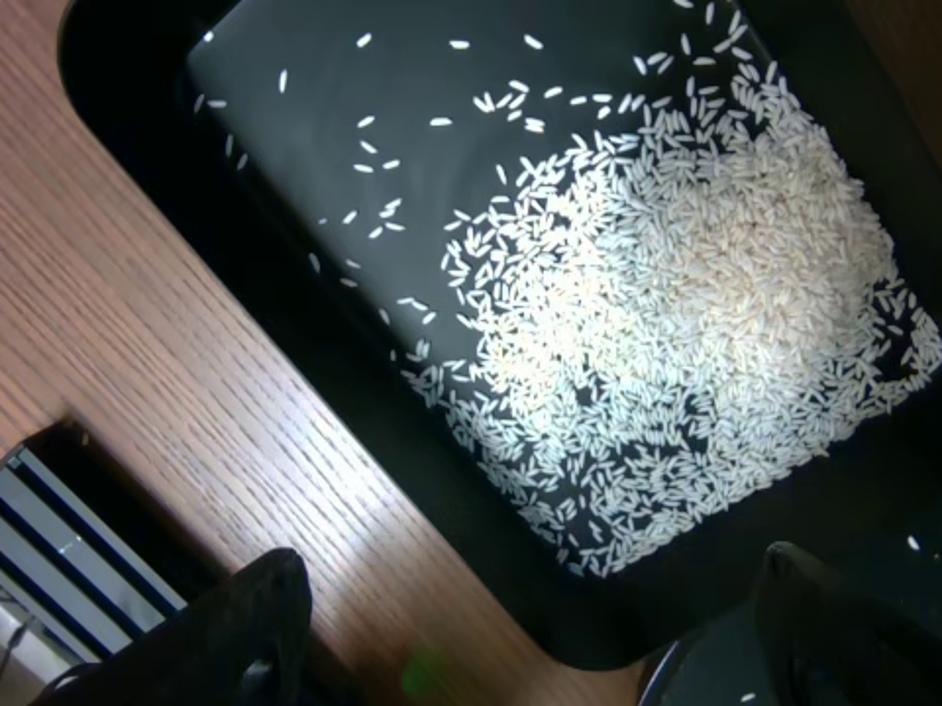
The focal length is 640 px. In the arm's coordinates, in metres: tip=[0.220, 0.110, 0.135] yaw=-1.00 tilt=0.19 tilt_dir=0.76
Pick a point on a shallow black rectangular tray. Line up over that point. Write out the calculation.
Shallow black rectangular tray: pixel (599, 620)
Where the gripper would land: (542, 342)
Offset right in the image ≈ 0.024 m
Offset up in the image ≈ -0.108 m
Image right, in the arm's axes = (cos(yaw), sin(yaw)) = (cos(-1.00), sin(-1.00)) = (0.540, -0.841)
Image up, in the arm's axes = (-sin(yaw), cos(yaw)) = (0.841, 0.540)
Move = offset right × image right + offset up × image up = 0.024 × (0.540, -0.841) + (-0.108) × (0.841, 0.540) = (-0.078, -0.079) m
New position = tip + move = (0.220, 0.110) + (-0.078, -0.079) = (0.142, 0.031) m
Distance to move = √((-0.078)² + (-0.079)²) = 0.111 m
Lined up before moving (within 0.02 m)? 0.111 ≥ 0.02, so no
